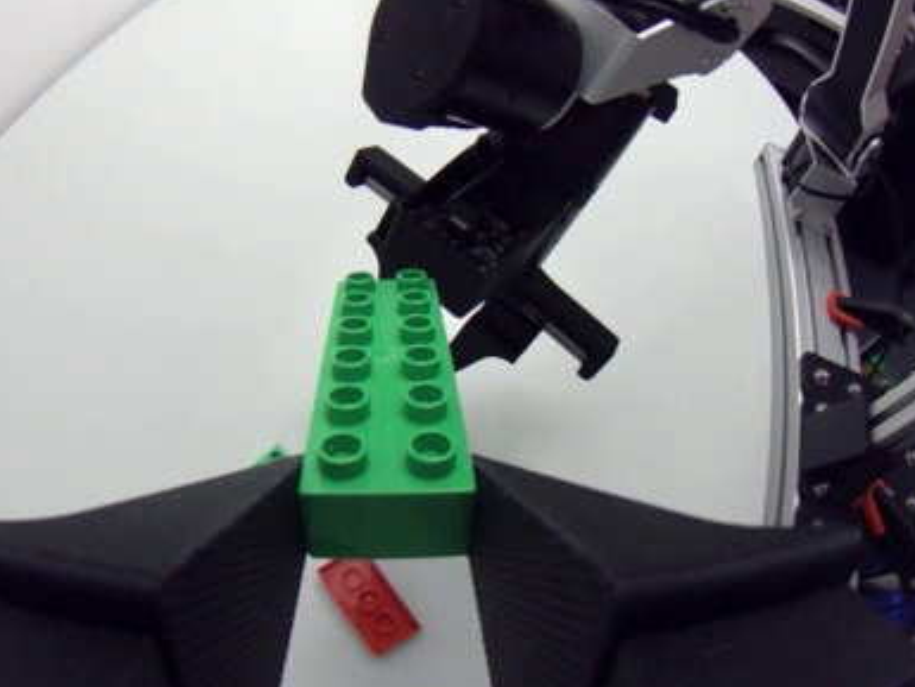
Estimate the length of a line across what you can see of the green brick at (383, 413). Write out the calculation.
Physical size ≈ 3.1 cm
Endpoints: (311, 416), (459, 411)
Apparent size = √((459 - 311)² + (416 - 411)²) = 148 px
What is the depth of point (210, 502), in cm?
7.1
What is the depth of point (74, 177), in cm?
47.5
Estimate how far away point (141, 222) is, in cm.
43.9
